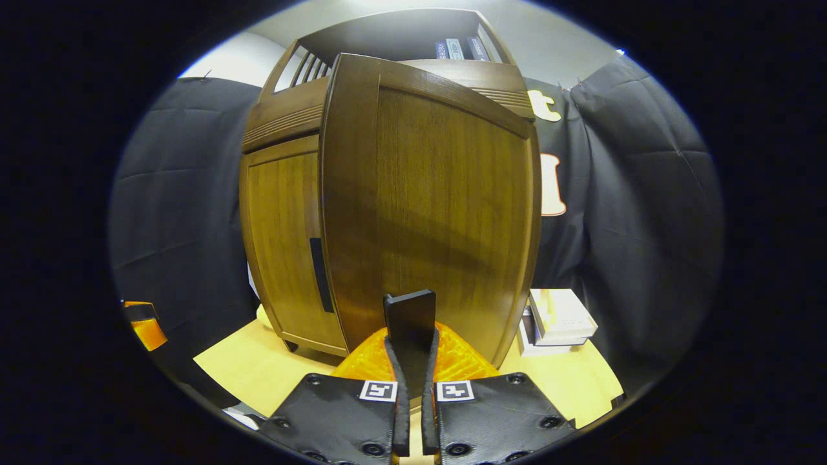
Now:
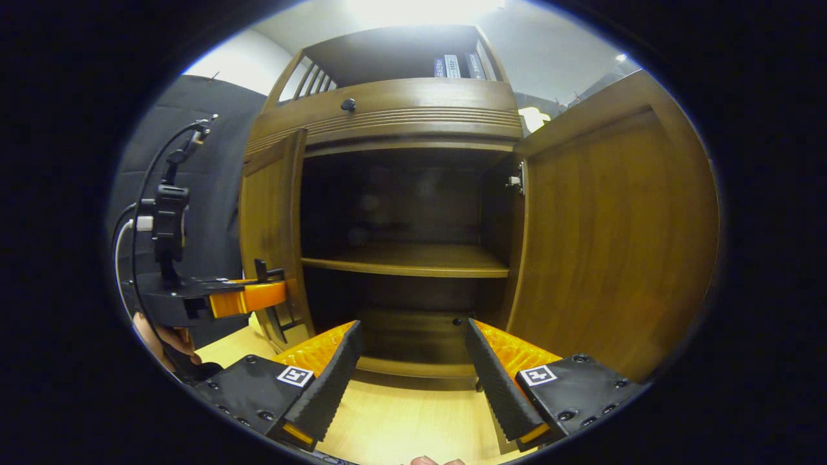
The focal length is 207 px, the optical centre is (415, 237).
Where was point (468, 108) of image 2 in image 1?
[477, 89]
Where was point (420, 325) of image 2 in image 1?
hidden
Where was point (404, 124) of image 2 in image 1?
hidden
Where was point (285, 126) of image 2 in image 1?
[285, 113]
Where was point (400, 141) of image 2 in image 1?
hidden
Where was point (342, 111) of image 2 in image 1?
hidden
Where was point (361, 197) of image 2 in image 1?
hidden
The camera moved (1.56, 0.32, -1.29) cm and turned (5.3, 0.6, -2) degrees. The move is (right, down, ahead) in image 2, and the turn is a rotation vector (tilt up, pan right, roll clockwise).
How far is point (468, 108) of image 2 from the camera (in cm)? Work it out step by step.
Same point in image 1: (477, 89)
Lens distortion: too large to triangulate
Depth ≈ 24.9 cm
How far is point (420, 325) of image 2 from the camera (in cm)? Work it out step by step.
Same point in image 1: hidden, so can't triangulate
Depth ≈ 56.7 cm
